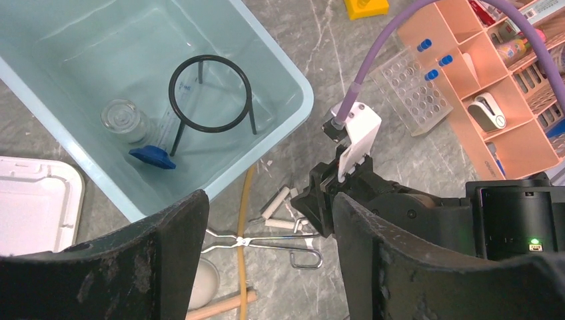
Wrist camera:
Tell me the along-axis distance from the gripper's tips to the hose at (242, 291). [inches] roughly 1.0 in
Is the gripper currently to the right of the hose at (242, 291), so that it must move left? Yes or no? yes
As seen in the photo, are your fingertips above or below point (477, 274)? above
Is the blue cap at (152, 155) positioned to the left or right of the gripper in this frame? left
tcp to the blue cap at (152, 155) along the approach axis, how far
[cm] roughly 13.9 cm
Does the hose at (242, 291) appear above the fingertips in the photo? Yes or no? no
